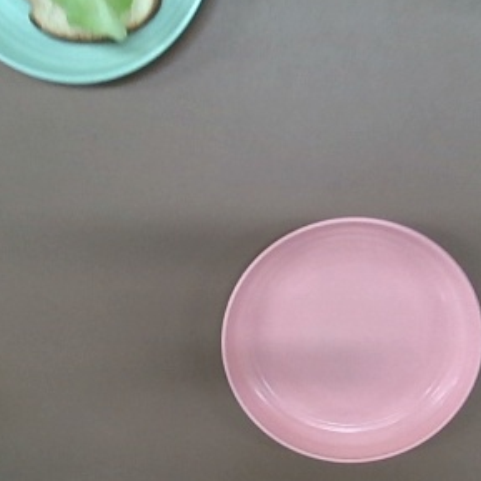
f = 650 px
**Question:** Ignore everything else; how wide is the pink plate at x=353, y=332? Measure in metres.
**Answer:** Probably around 0.198 metres.

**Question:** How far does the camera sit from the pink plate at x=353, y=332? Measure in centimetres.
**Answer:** Its depth is about 51.2 centimetres.

